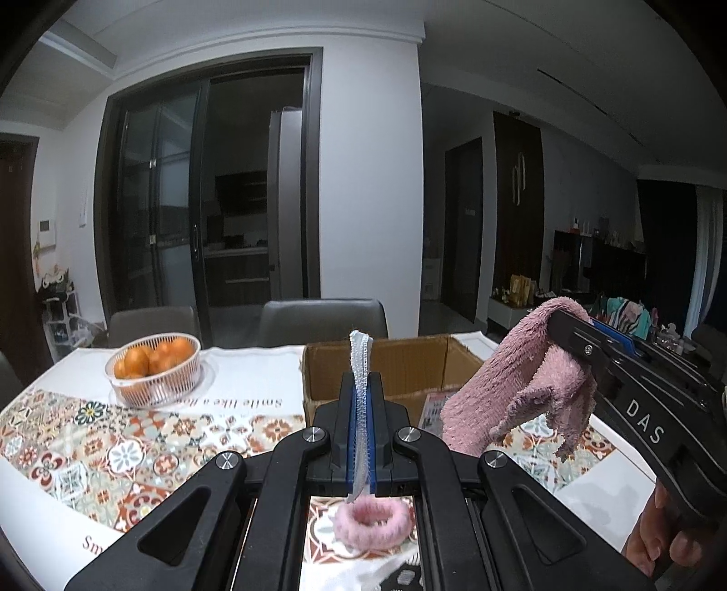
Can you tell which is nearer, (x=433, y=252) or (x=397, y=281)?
(x=397, y=281)

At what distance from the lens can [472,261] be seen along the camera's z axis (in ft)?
9.70

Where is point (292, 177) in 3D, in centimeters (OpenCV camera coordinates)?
(-39.2, -76.1, 145.9)

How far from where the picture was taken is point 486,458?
66 millimetres

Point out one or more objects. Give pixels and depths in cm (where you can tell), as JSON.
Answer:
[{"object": "pink fluffy hair tie", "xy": [373, 523]}, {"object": "open cardboard box", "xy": [400, 368], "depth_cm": 43.4}, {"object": "table", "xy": [255, 400], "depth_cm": 50.0}]

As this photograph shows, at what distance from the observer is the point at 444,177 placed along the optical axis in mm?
3376

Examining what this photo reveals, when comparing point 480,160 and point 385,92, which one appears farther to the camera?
point 480,160

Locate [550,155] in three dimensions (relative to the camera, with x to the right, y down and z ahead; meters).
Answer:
(2.111, -1.706, 2.215)

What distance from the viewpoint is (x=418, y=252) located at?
5.120 ft

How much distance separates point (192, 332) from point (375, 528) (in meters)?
0.74

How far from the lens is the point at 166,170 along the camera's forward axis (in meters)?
1.26

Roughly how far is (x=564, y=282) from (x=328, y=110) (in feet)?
9.28

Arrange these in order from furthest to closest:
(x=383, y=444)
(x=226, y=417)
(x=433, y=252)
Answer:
(x=433, y=252), (x=226, y=417), (x=383, y=444)

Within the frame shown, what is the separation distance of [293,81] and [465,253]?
2582 millimetres

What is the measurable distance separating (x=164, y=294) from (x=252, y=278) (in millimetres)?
1779

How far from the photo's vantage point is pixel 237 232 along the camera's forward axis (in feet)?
10.91

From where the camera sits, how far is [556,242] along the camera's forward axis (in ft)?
7.74

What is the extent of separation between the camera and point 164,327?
701 mm
